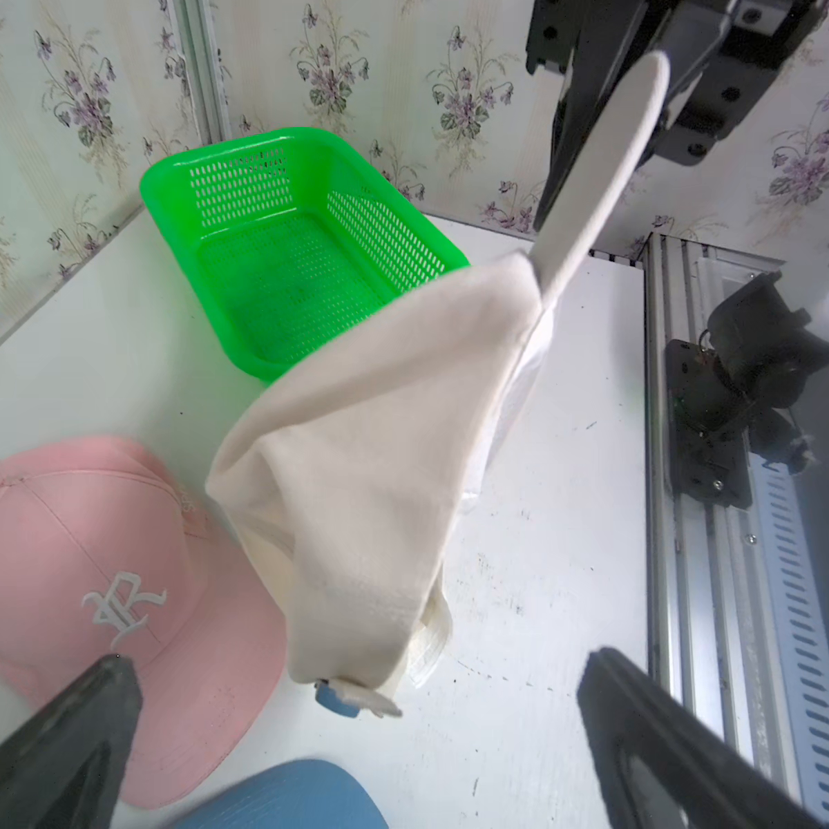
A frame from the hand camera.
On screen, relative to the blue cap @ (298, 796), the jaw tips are higher.
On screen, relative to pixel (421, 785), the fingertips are higher.
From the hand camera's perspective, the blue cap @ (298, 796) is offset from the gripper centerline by 25.6cm down.
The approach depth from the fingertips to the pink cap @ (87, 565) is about 16.1cm.
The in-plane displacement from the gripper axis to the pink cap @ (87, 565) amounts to 17.6cm to the left and 13.0cm down.
